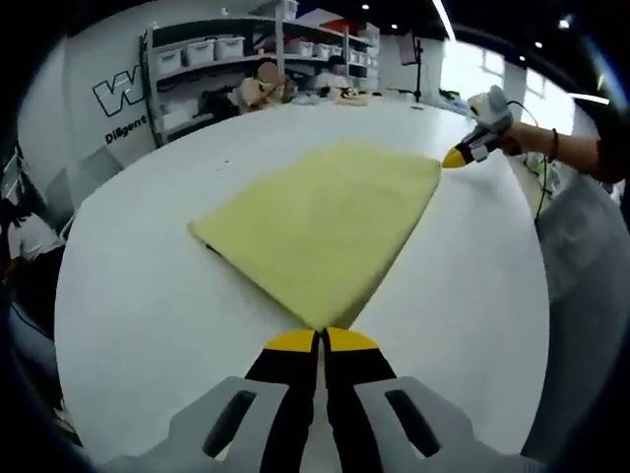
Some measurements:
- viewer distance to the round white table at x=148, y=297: 15.7 cm.
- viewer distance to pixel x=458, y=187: 29.7 cm.
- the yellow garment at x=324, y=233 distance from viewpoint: 21.1 cm.
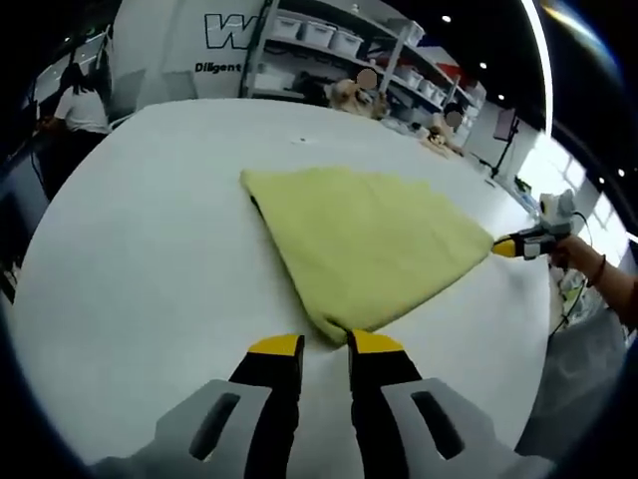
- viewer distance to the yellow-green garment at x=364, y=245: 19.7 cm.
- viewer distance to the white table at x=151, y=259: 12.6 cm.
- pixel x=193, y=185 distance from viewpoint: 20.6 cm.
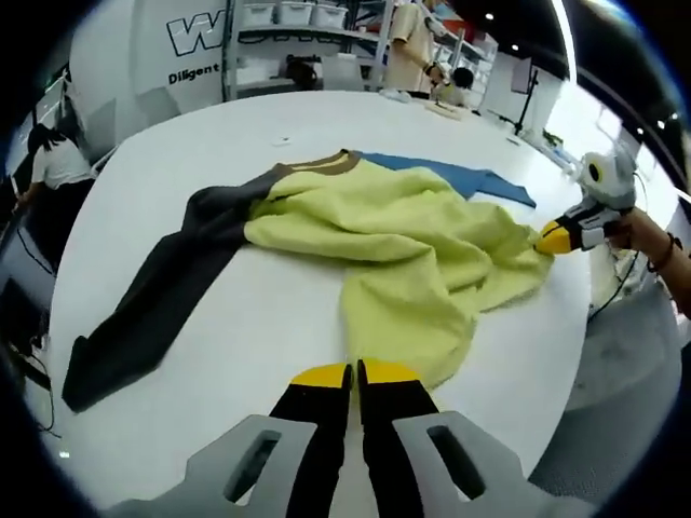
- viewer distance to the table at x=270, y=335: 15.7 cm.
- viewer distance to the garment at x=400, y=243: 17.5 cm.
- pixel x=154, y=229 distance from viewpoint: 20.4 cm.
